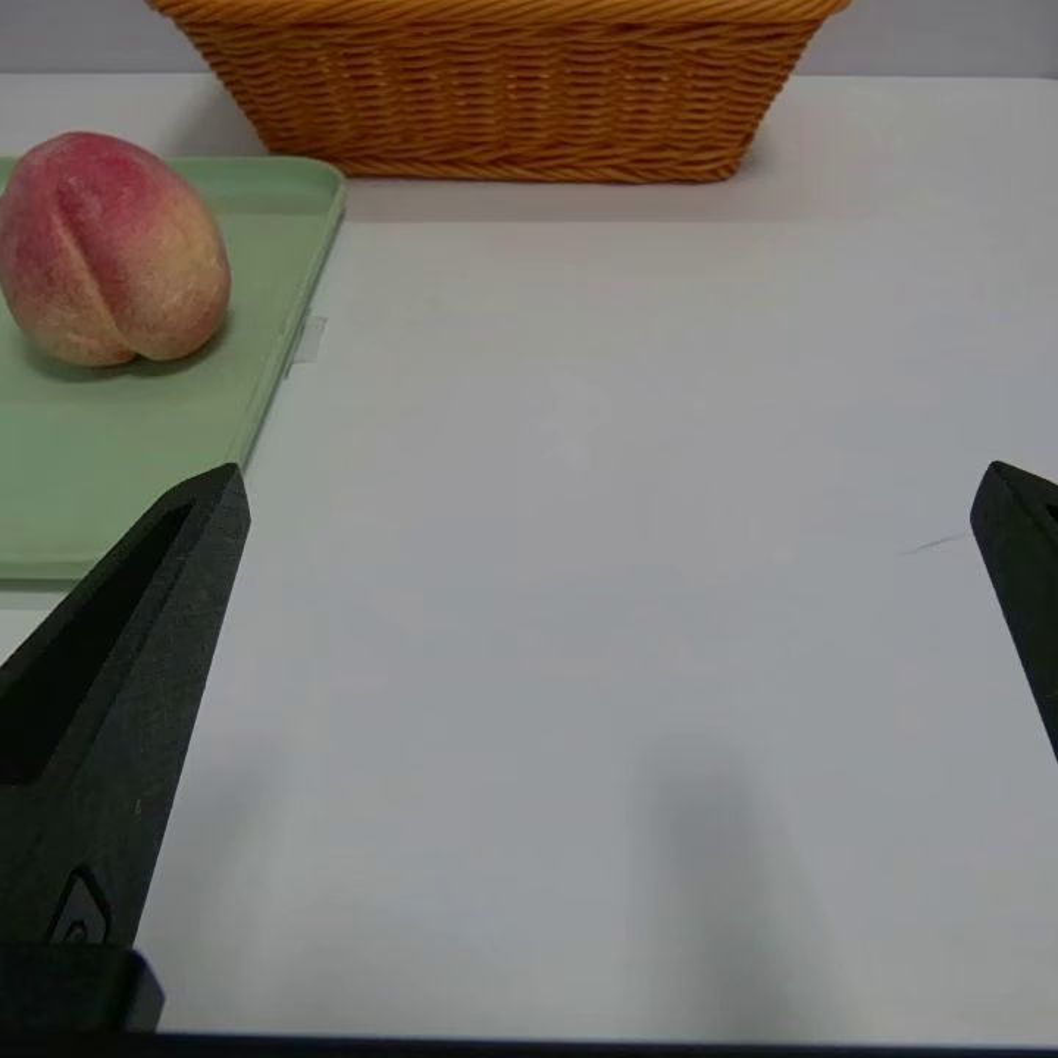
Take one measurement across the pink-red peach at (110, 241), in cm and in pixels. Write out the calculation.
Real span ≈ 7.2 cm
Edge pixels: (110, 137), (110, 368)
Span in the image = 368 - 137 = 231 px
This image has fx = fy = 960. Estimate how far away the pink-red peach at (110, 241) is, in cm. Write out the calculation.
Depth = focal length · real span / span in the image = 960 · 7.2 / 231 = 29.9 cm
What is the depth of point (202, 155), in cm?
48.0
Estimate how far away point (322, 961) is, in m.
0.18
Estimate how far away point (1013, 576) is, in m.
0.11
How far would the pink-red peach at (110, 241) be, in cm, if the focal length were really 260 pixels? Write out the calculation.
Depth = focal length · real span / span in the image = 260 · 7.2 / 231 = 8.1 cm
